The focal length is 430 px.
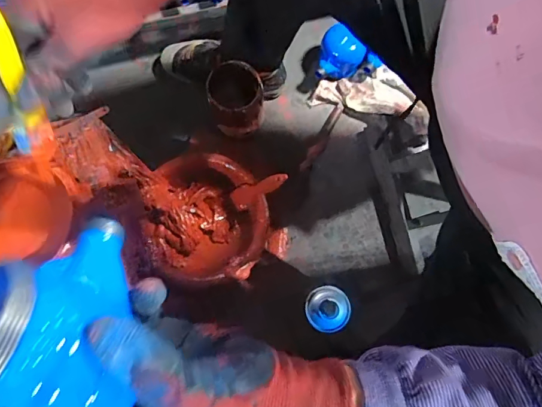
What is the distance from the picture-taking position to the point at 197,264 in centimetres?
74.5

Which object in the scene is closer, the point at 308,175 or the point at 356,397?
the point at 356,397

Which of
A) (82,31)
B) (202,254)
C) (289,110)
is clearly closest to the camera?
(82,31)

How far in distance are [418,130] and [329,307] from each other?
1.343ft

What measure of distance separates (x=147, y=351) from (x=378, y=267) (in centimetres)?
65.0

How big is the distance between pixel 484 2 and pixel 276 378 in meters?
0.257

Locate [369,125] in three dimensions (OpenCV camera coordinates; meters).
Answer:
(0.190, -0.150, 0.823)

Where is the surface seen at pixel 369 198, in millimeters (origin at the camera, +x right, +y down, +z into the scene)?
(186, -10, 802)

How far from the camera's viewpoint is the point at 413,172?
81.2cm

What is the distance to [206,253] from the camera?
2.473 feet

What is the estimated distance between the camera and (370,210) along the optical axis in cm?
80.0

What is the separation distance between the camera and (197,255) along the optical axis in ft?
2.461

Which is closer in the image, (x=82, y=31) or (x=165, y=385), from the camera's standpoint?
(x=165, y=385)

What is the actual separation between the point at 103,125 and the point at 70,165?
81 millimetres

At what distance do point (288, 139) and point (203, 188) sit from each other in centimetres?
19.3

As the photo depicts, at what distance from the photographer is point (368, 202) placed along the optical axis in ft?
2.633

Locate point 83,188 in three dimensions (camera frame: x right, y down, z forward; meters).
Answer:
(-0.224, -0.017, 0.508)

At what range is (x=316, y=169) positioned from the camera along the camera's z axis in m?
0.818

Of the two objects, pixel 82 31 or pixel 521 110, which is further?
pixel 82 31

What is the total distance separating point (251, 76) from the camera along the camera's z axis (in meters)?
0.733

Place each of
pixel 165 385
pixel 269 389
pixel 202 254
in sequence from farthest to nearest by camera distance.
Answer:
pixel 202 254
pixel 269 389
pixel 165 385

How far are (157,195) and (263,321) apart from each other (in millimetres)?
287

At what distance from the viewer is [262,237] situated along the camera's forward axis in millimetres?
707
